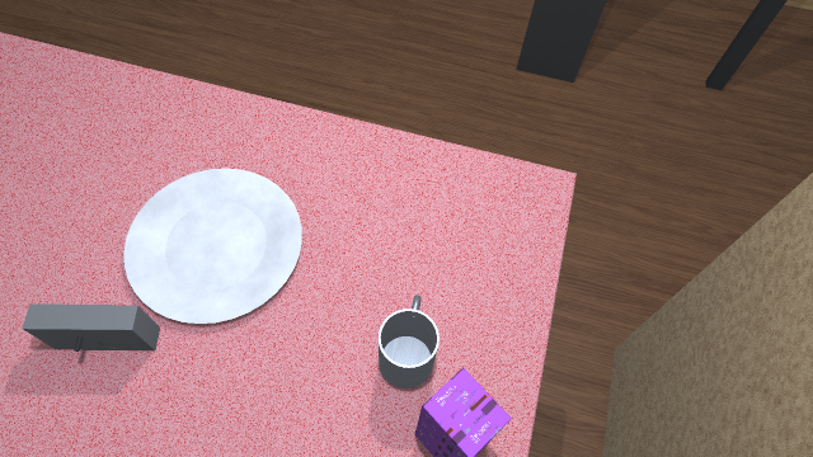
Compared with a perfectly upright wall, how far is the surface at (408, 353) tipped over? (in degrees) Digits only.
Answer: 90
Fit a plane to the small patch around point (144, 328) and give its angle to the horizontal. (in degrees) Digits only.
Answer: 90
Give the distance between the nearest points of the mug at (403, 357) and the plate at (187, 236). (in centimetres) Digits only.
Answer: 17.2
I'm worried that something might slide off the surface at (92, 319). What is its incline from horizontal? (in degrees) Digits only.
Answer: 0
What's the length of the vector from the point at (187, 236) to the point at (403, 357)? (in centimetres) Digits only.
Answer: 38.4
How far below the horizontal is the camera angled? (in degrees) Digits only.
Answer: 61
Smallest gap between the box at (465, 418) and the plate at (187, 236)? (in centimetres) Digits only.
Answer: 28.0
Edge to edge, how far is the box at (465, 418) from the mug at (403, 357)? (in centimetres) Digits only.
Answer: 4.3
